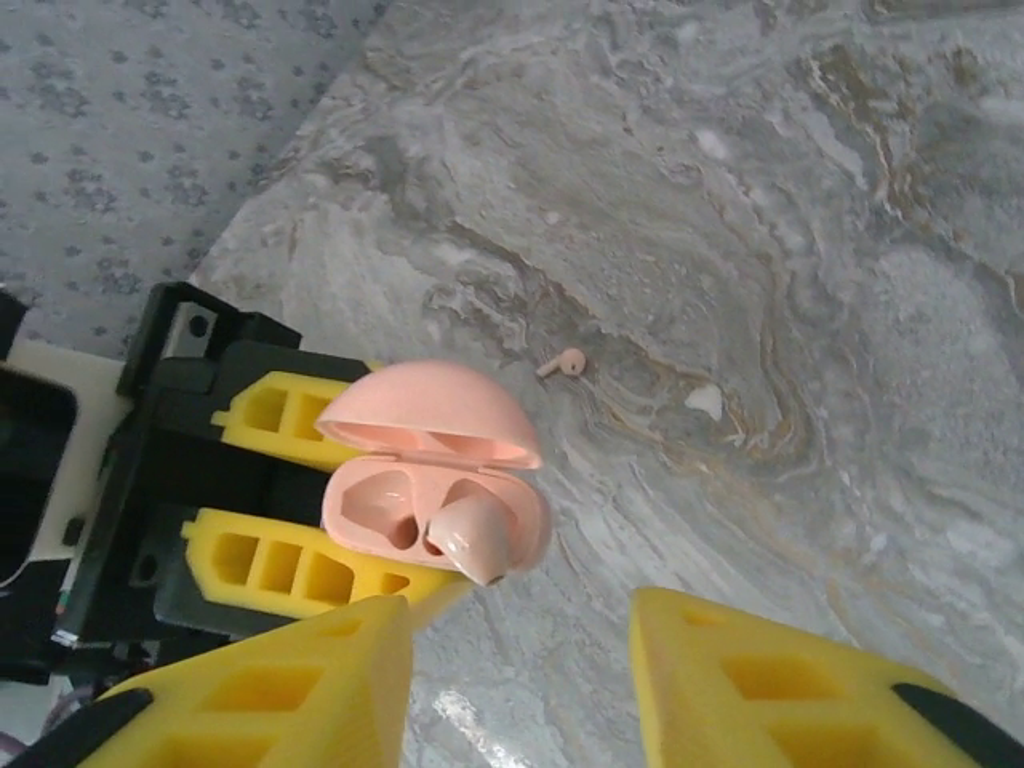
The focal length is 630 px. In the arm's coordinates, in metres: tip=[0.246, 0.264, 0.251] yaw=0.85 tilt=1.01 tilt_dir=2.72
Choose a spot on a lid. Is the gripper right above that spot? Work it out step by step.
Lid: at (424, 408)
Spot straight below the gripper: (750, 686)
Gap right in the picture ≈ -0.019 m
Gap up in the picture ≈ 0.039 m
Picture right, in the arm's axes = (cos(yaw), sin(yaw)) = (cos(0.85), sin(0.85)) = (0.660, 0.751)
Picture up, in the arm's axes = (-sin(yaw), cos(yaw)) = (-0.751, 0.660)
Move = gap right × picture right + gap up × picture up = -0.019 × (0.660, 0.751) + 0.039 × (-0.751, 0.660) = (-0.042, 0.011) m
New position = tip + move = (0.246, 0.264) + (-0.042, 0.011) = (0.204, 0.275) m
Distance to move = √((-0.042)² + 0.011²) = 0.043 m
Lined up (within 0.02 m)? 0.043 ≥ 0.02, so no
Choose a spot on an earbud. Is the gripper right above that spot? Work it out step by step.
Earbud: at (468, 528)
Spot straight below the gripper: (750, 686)
Gap right in the picture ≈ -0.016 m
Gap up in the picture ≈ 0.019 m
Picture right, in the arm's axes = (cos(yaw), sin(yaw)) = (cos(0.85), sin(0.85)) = (0.660, 0.751)
Picture up, in the arm's axes = (-sin(yaw), cos(yaw)) = (-0.751, 0.660)
Move = gap right × picture right + gap up × picture up = -0.016 × (0.660, 0.751) + 0.019 × (-0.751, 0.660) = (-0.025, 0.001) m
New position = tip + move = (0.246, 0.264) + (-0.025, 0.001) = (0.221, 0.265) m
Distance to move = √((-0.025)² + 0.001²) = 0.025 m
Lined up (within 0.02 m)? 0.025 ≥ 0.02, so no
